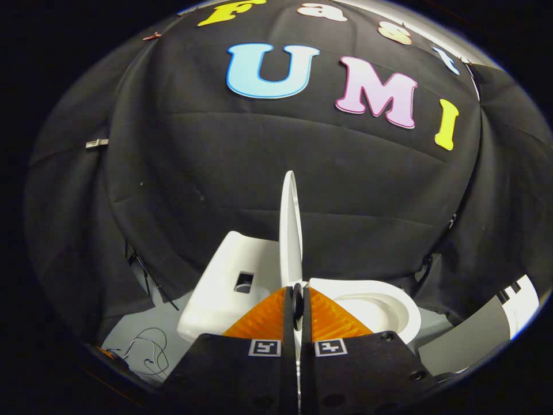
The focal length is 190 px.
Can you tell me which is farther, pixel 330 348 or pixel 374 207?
pixel 374 207

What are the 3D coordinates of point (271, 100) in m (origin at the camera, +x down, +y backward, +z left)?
(-0.425, -0.558, 0.031)

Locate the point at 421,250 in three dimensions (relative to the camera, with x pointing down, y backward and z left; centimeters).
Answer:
(29.9, -88.5, -89.0)

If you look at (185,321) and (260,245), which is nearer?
(185,321)

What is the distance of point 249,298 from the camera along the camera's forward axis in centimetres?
32.0

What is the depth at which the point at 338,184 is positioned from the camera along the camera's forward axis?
0.702 m

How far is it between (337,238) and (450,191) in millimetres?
724

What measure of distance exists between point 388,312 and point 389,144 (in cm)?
75.7

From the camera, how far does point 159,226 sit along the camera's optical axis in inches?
30.19

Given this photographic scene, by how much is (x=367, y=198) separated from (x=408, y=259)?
1.991 ft

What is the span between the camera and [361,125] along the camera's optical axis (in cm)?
59.6

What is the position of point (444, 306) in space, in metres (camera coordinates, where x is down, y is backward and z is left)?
(0.776, -0.709, -1.128)

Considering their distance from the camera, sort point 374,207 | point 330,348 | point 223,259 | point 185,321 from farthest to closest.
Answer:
point 374,207 > point 223,259 > point 185,321 > point 330,348

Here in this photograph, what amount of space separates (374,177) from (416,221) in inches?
15.78

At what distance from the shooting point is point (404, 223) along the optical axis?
787 mm

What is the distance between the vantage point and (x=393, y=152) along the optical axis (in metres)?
0.636

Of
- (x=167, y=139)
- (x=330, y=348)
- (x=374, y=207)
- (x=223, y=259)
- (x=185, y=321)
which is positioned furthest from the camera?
(x=374, y=207)

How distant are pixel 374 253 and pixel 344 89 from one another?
90.0cm

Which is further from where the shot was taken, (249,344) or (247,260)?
(247,260)

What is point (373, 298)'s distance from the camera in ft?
1.833

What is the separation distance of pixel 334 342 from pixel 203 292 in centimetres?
31.8

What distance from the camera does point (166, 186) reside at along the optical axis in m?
0.678

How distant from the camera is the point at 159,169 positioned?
25.28 inches
